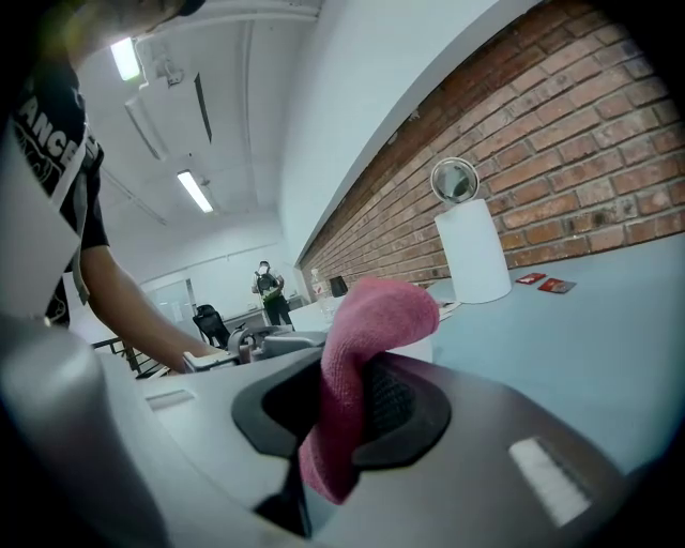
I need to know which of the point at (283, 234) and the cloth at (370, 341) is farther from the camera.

point at (283, 234)

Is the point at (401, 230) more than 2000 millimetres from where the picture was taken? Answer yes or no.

No

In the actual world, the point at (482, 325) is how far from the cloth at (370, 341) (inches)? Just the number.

10.1

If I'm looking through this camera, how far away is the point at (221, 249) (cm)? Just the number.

315.6

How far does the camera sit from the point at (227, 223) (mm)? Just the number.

3279

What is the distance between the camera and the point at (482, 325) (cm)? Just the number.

21.4

